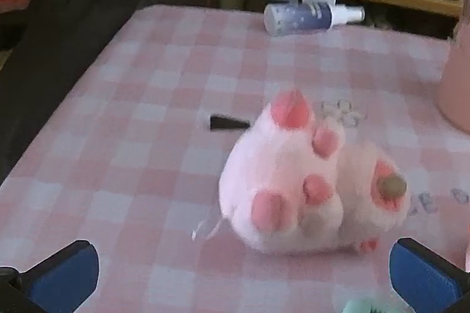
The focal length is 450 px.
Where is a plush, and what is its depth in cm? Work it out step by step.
Pixel: (299, 188)
Edges: (268, 253), (348, 141)
Apparent size = sqrt((348 - 268)**2 + (253 - 141)**2) = 138 px
Actual size ~ 7.5 cm
Depth = focal length * actual size / apparent size = 450 * 7.5 / 138 = 24.5 cm
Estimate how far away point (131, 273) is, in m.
0.250
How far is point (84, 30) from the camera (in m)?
0.417
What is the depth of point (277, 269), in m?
0.258
